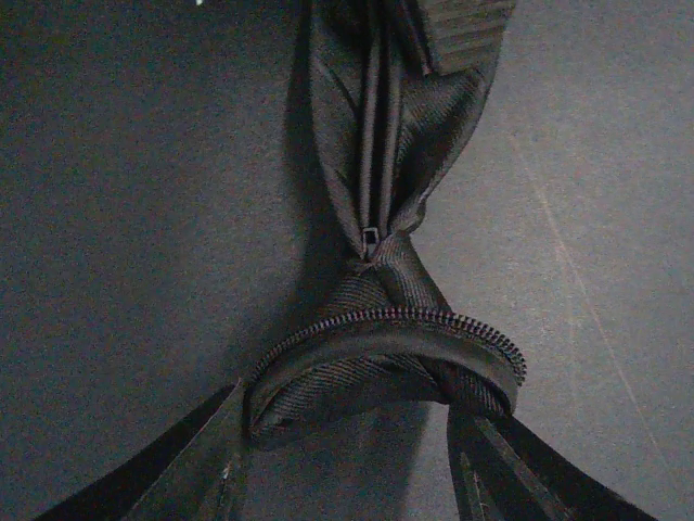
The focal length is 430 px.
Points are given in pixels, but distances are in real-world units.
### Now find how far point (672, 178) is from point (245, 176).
4.5 inches

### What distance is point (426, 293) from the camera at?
3.4 inches

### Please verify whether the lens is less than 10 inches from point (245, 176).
Yes

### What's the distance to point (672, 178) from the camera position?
4.4 inches

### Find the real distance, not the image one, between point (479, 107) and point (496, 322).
2.1 inches

